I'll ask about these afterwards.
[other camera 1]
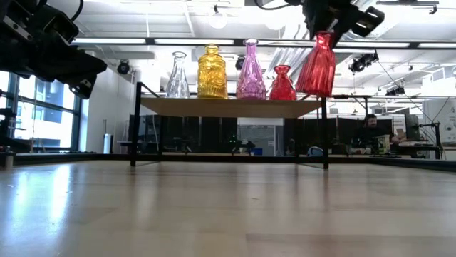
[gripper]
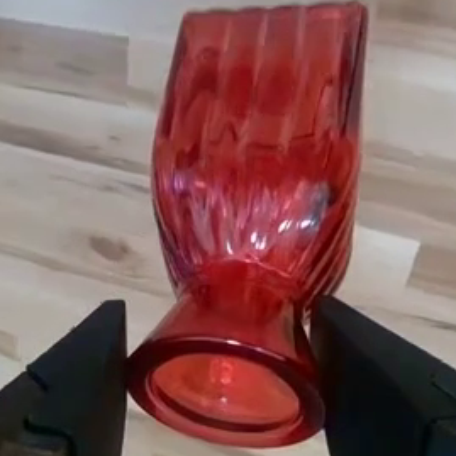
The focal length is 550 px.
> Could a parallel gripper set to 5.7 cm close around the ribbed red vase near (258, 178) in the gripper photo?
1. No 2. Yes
2.
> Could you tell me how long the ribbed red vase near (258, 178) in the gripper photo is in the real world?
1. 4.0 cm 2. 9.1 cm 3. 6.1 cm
2.
